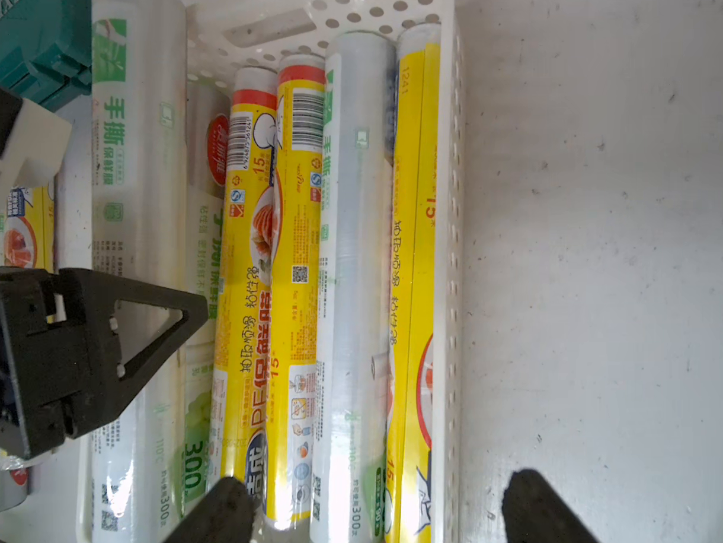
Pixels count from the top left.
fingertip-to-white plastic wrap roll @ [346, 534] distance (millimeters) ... 171
